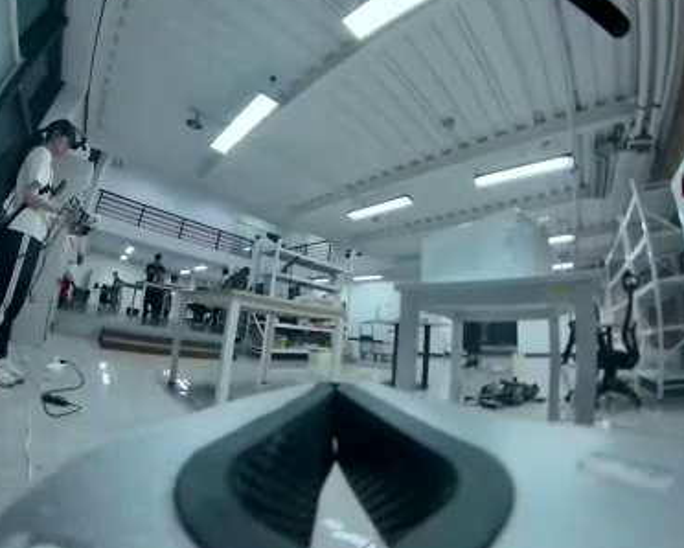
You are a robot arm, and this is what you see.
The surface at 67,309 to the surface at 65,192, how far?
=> Approx. 1.61m
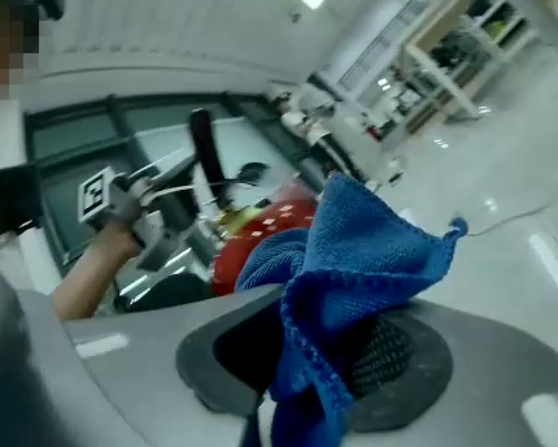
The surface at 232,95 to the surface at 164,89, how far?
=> Approx. 1.10m
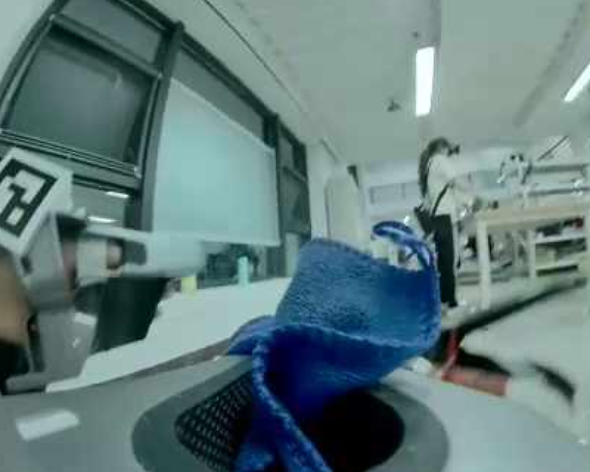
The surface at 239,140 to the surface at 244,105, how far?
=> Approx. 0.61m
